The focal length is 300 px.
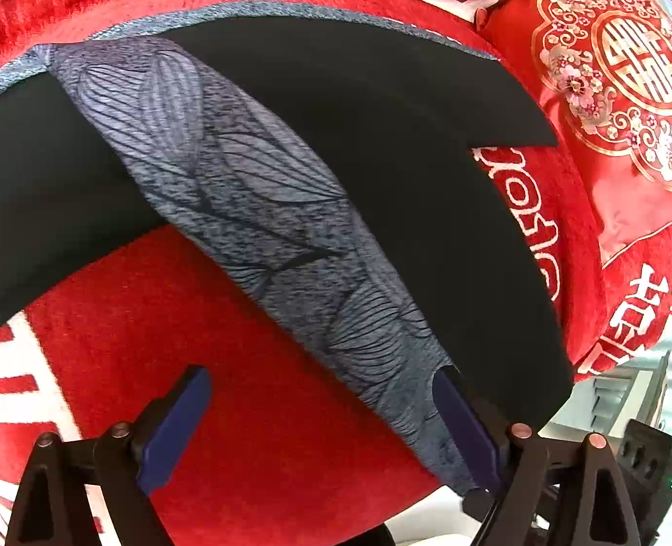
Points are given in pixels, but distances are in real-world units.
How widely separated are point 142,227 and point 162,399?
2.67 inches

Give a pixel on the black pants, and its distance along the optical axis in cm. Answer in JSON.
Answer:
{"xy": [367, 113], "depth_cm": 14.4}

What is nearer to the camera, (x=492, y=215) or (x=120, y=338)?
(x=120, y=338)

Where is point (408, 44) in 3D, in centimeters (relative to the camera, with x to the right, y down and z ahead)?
(5.7, -17.4, 17.4)

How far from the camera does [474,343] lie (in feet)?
0.497

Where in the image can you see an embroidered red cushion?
(619, 79)

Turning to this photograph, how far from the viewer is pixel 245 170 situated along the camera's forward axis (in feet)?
0.356

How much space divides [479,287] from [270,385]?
0.121 metres

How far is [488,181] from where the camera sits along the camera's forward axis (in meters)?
0.169

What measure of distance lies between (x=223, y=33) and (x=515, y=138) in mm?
229

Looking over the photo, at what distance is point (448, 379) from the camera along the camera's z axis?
9.6 cm

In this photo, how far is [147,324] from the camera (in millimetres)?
101

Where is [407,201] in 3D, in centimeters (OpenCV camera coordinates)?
(3.5, -3.5, 14.4)

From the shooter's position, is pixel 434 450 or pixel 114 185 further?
pixel 434 450

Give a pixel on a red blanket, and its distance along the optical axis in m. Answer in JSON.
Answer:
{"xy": [241, 342], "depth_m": 0.113}

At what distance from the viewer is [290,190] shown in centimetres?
11.5

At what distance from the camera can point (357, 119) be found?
141 millimetres

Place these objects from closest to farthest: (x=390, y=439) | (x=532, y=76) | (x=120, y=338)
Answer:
(x=120, y=338), (x=390, y=439), (x=532, y=76)

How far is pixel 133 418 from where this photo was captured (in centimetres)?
9.2

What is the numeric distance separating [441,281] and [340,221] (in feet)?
0.204

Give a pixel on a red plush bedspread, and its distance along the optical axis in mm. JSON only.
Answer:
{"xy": [271, 463], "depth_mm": 111}
